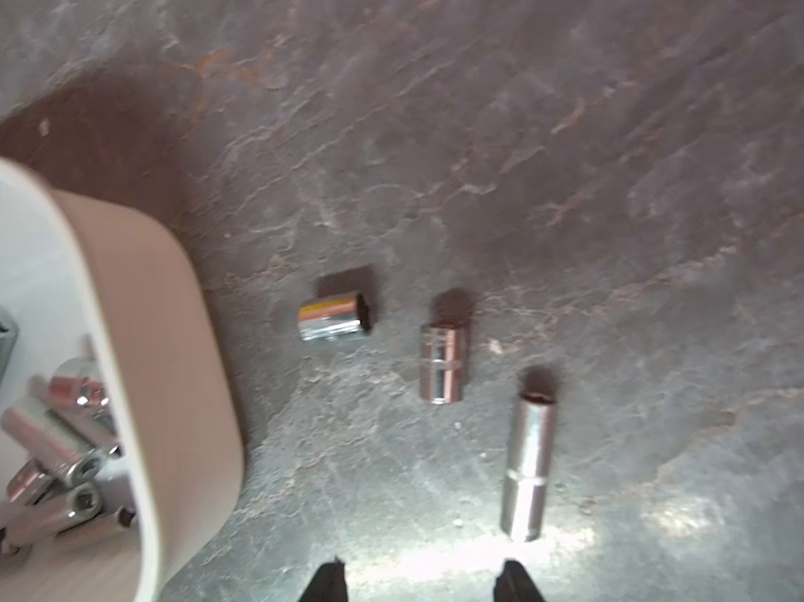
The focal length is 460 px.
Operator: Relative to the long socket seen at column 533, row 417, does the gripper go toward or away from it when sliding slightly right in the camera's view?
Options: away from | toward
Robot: toward
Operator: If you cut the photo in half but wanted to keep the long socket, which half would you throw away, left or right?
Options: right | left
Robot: left
